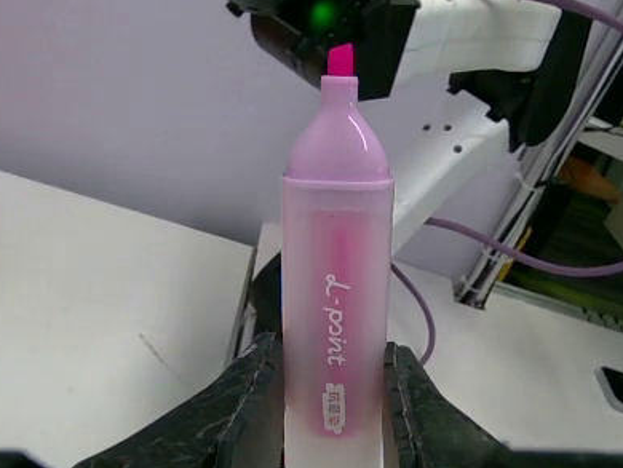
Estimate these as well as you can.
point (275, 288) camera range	0.512 m
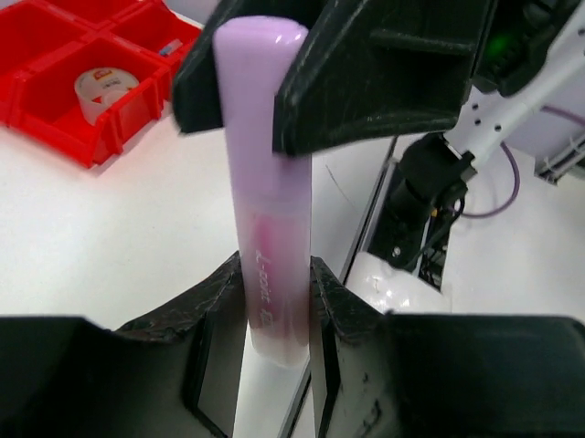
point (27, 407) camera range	0.033 m
